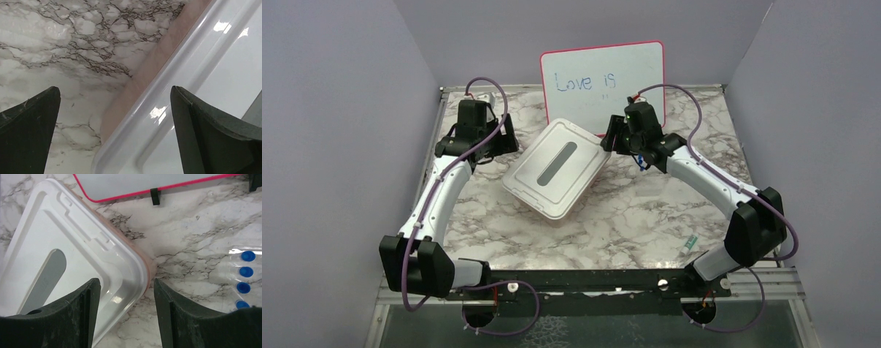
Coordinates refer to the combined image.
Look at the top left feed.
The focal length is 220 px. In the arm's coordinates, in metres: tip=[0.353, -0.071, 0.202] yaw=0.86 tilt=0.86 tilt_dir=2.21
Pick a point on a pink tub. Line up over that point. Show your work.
Pink tub: at (148, 66)
Spot straight below the gripper: (89, 70)
Gap right in the picture ≈ 0.088 m
Gap up in the picture ≈ 0.005 m
Picture right, in the arm's axes = (cos(yaw), sin(yaw)) = (cos(0.86), sin(0.86)) = (0.652, 0.758)
Picture up, in the arm's axes = (-sin(yaw), cos(yaw)) = (-0.758, 0.652)
Move = gap right × picture right + gap up × picture up = 0.088 × (0.652, 0.758) + 0.005 × (-0.758, 0.652) = (0.054, 0.070) m
Target = tip + move = (0.353, -0.071) + (0.054, 0.070) = (0.407, -0.001) m
Distance to move = √(0.054² + 0.070²) = 0.088 m
Already lined up (within 0.02 m)? 0.088 ≥ 0.02, so no
